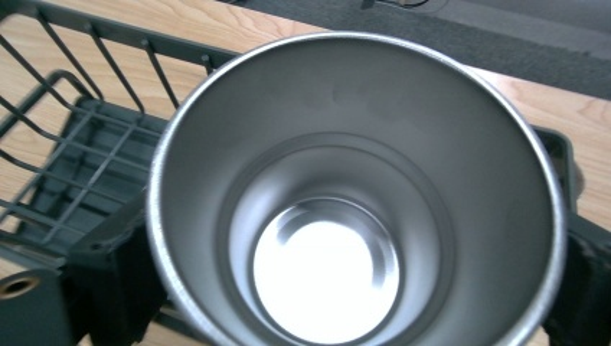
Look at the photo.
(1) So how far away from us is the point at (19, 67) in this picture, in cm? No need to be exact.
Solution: 26 centimeters
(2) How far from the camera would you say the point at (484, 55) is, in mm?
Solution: 1174 millimeters
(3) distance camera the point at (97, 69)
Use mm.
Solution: 258 millimeters
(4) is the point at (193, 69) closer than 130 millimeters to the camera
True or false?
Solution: false
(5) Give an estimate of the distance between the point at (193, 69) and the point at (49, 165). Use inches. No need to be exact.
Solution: 5 inches
